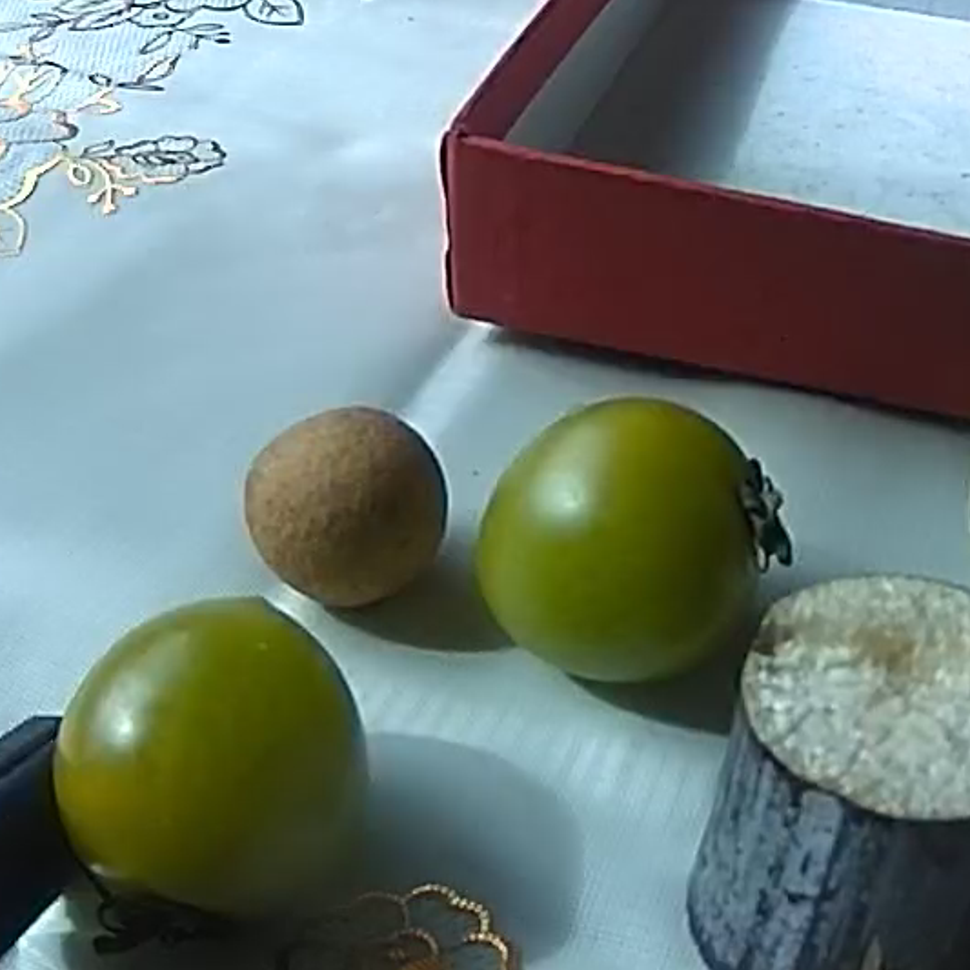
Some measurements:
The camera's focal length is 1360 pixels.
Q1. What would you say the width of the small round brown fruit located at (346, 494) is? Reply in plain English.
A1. The width of the small round brown fruit located at (346, 494) is 2.5 cm.

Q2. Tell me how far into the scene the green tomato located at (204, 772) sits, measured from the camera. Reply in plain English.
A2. From the lens, the green tomato located at (204, 772) is about 12.0 cm away.

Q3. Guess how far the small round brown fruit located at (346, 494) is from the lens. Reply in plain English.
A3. The depth of the small round brown fruit located at (346, 494) is 16.5 cm.

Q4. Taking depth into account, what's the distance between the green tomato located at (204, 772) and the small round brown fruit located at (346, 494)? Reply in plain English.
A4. A string stretched from the green tomato located at (204, 772) to the small round brown fruit located at (346, 494) would measure 5.1 cm.

